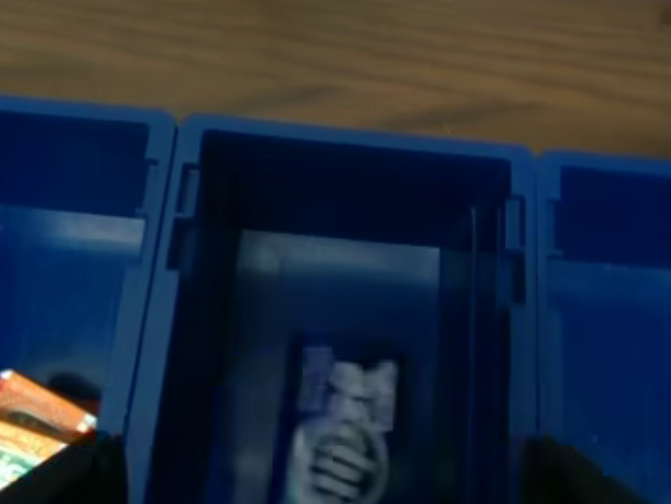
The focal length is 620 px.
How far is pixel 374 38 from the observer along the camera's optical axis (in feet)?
0.90

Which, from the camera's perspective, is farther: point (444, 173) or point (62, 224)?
point (62, 224)

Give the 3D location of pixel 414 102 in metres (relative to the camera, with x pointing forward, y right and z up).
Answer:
(0.267, 0.034, 0.065)

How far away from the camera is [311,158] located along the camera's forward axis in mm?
178

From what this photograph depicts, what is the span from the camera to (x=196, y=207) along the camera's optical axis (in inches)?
6.32

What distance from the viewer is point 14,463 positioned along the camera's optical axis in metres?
0.17

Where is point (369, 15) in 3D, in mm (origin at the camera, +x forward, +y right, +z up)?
(279, 15, 107)

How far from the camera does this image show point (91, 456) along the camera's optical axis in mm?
77

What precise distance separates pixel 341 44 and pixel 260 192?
105 millimetres

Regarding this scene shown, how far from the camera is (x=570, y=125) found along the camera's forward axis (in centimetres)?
26.7

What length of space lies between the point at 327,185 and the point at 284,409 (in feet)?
0.26

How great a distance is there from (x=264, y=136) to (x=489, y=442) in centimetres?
10.2

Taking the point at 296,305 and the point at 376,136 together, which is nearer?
the point at 376,136

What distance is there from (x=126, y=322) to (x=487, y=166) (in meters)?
0.10

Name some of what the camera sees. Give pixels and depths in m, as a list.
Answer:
- blue candy (337, 422): 0.204 m

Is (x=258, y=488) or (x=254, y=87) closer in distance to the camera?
(x=258, y=488)

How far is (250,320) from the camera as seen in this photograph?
0.745 ft

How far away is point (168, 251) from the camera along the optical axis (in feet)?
0.49
